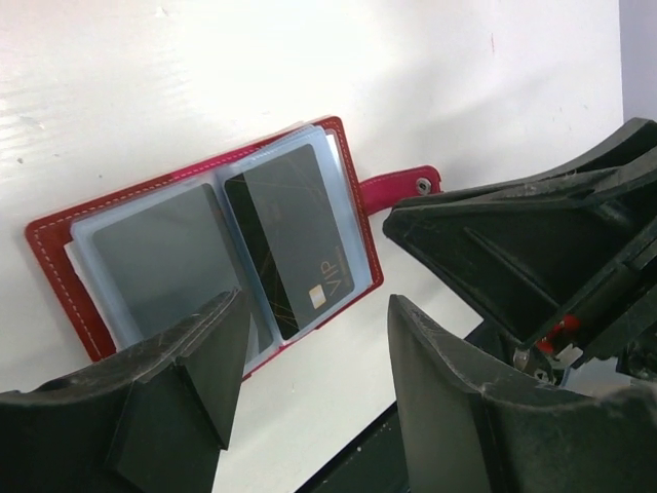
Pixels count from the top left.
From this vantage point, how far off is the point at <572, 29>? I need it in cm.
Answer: About 44.1 centimeters
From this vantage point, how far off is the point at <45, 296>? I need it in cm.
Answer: About 16.3 centimeters
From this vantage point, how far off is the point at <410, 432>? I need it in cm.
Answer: About 10.5 centimeters
